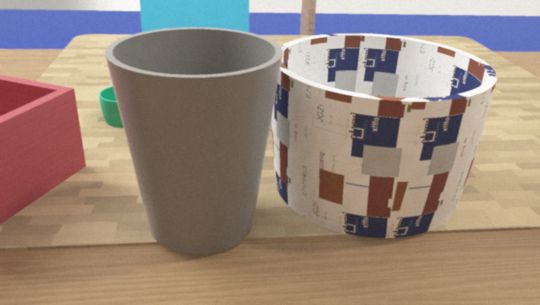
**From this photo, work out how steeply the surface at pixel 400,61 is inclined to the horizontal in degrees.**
About 89 degrees.

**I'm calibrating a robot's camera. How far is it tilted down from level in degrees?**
About 27 degrees.

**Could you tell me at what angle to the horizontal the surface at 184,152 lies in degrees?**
About 83 degrees.

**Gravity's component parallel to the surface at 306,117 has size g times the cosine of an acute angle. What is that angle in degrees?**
About 1 degree.

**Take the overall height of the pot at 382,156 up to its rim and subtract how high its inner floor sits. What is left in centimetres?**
About 7.2 cm.

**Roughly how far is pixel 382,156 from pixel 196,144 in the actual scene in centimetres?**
About 8.4 cm.

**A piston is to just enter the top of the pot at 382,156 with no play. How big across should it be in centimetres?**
About 10.4 cm.

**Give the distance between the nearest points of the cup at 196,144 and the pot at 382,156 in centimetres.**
About 0.8 cm.

